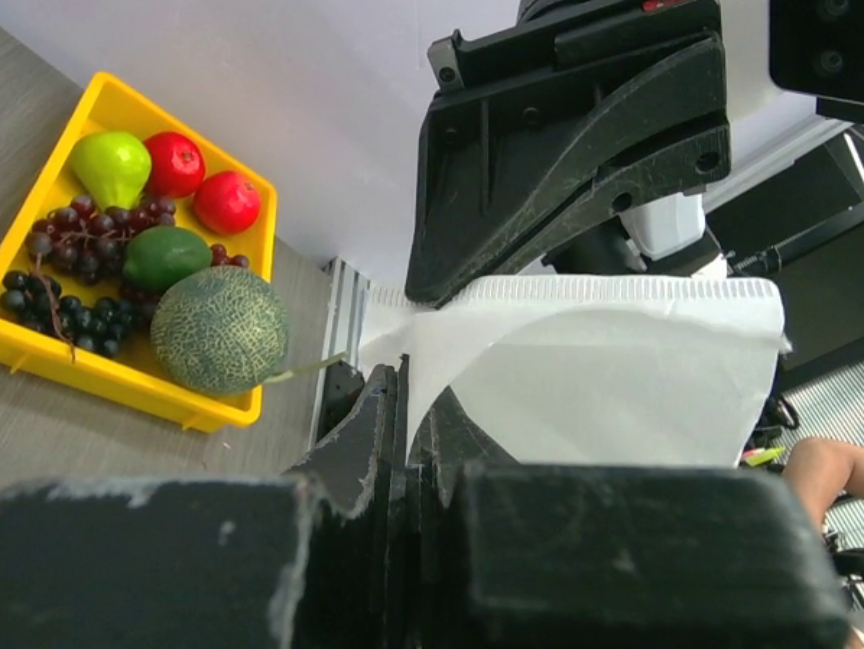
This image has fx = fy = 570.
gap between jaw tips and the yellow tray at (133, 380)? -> 15 in.
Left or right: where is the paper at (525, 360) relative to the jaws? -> Right.
